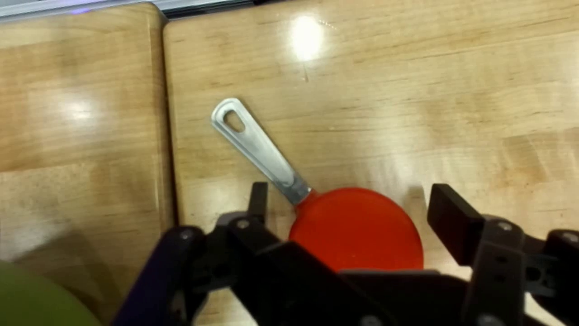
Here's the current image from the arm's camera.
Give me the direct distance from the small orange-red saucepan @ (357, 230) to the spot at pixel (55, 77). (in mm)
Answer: It's about 201 mm.
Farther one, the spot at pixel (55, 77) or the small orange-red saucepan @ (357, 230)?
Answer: The spot at pixel (55, 77).
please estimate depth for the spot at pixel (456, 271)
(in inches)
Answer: The camera is 6.8 in from the spot at pixel (456, 271).
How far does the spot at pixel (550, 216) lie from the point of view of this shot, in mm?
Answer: 173 mm or so.
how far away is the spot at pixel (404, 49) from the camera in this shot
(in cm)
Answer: Depth: 18.9 cm.
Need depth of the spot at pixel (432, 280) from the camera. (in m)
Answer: 0.093 m, roughly.
